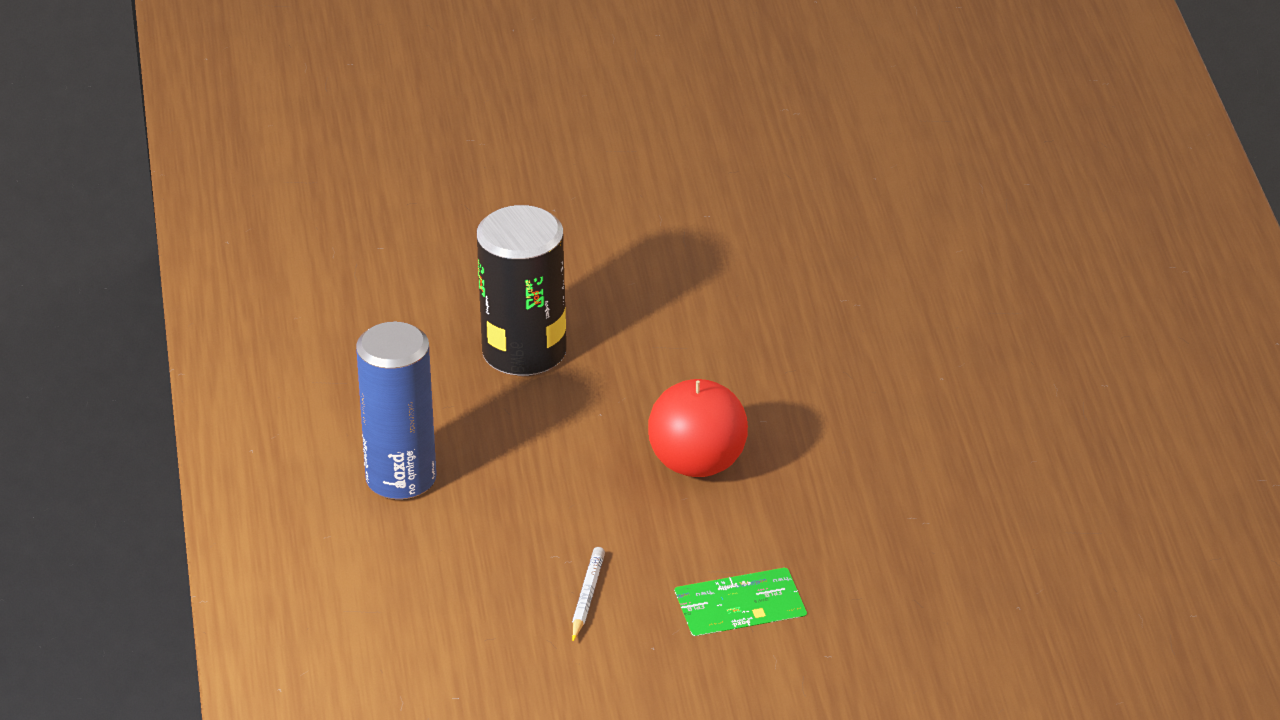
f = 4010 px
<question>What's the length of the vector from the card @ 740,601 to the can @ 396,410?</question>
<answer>Around 0.9 feet.</answer>
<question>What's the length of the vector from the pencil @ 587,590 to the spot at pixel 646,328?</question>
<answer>Around 1.1 feet.</answer>
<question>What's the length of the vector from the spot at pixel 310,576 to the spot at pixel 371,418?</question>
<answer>Around 0.4 feet.</answer>
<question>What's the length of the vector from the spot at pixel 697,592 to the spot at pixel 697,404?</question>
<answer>Around 0.5 feet.</answer>
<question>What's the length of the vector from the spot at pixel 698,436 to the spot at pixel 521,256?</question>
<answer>Around 0.7 feet.</answer>
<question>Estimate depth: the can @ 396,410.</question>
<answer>It's about 9.6 feet away.</answer>
